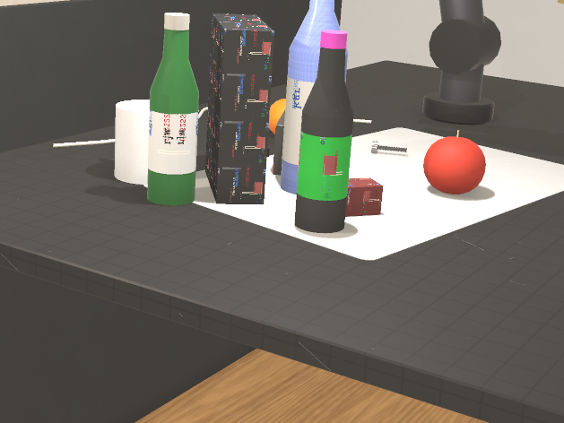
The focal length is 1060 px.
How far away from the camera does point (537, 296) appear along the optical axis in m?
1.09

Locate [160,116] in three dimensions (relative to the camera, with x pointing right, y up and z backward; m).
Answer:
(-0.146, 0.115, -1.279)

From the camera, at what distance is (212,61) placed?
4.545ft

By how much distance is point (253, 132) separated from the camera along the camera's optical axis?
1306 mm

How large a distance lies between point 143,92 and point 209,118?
588 mm

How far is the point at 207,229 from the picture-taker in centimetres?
123.1

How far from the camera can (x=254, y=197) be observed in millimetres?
1332

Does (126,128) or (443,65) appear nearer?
(126,128)

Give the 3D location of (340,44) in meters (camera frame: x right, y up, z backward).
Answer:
(0.066, 0.188, -1.194)

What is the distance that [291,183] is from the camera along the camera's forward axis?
4.559 ft

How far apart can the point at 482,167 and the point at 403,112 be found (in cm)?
55.4

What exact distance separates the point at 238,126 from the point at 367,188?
175 mm

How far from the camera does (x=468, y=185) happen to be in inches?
55.50

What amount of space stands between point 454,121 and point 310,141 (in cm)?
71.8

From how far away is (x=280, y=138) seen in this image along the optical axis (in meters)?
1.46

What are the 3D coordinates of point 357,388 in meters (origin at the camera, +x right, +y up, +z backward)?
(0.170, -0.399, -2.395)

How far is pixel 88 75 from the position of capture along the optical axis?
6.021ft

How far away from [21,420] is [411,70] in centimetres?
115.7

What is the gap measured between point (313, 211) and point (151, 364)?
105.0 centimetres
